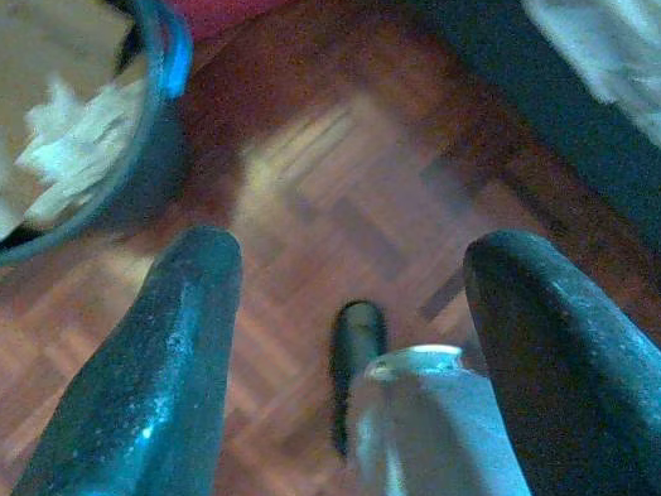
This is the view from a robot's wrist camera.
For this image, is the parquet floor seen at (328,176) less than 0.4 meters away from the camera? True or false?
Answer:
false
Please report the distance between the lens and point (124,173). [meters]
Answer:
0.367 meters
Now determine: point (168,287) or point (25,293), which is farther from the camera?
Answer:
point (25,293)
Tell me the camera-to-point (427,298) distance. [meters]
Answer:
0.663 meters
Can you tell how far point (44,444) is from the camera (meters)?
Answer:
0.055 meters
